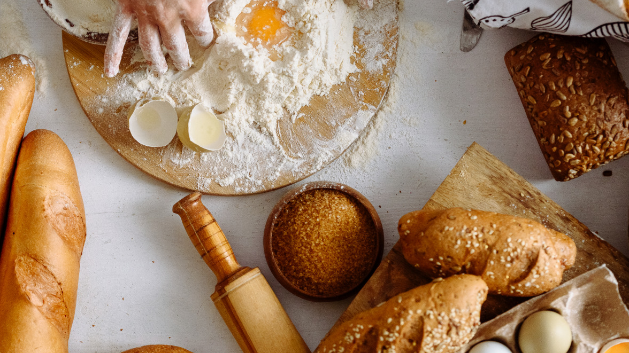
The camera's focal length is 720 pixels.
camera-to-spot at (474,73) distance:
71.1 centimetres.
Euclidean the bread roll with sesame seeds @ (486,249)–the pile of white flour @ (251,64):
26.1 centimetres.
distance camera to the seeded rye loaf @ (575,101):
64.4 centimetres.
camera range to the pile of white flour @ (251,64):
65.0 centimetres.
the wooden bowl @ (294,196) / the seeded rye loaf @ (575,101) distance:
26.8 centimetres.
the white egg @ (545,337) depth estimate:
59.2 centimetres.
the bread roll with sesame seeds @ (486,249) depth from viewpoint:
60.5 centimetres.
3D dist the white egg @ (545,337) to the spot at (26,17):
56.4 centimetres.
